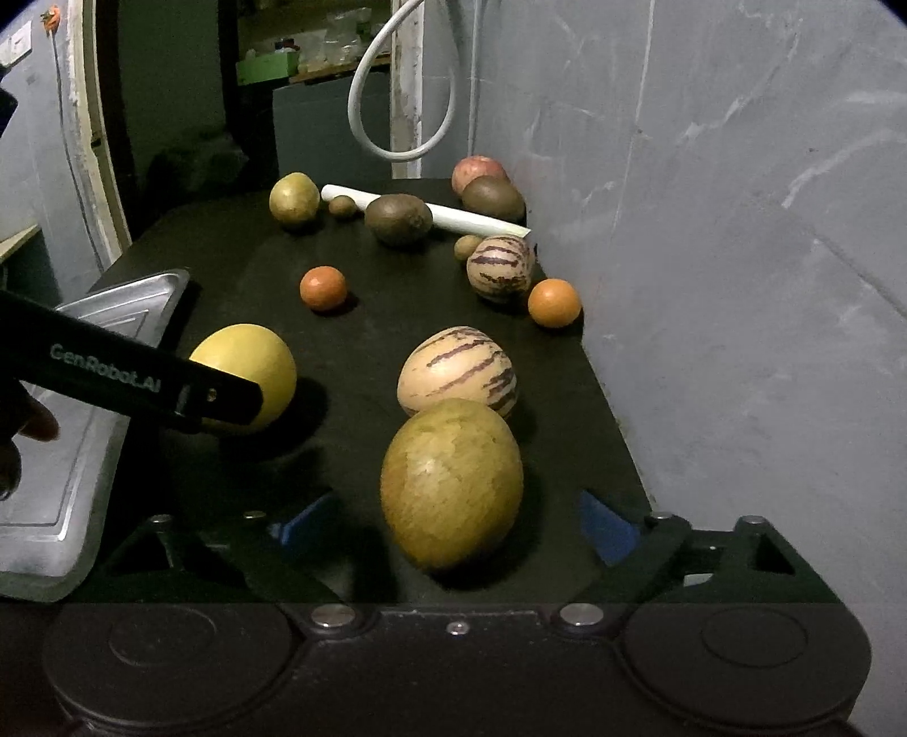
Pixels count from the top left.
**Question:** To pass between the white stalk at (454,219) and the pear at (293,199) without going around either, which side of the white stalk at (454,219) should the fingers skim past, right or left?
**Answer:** left

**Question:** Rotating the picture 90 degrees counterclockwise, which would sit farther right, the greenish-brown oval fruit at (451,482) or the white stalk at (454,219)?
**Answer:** the greenish-brown oval fruit

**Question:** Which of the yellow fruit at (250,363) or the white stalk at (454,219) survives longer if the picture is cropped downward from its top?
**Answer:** the yellow fruit

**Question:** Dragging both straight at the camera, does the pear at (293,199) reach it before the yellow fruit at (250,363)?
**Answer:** no

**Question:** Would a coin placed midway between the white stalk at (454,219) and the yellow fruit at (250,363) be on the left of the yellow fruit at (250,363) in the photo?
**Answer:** no

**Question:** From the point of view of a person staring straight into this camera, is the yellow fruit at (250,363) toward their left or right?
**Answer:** right

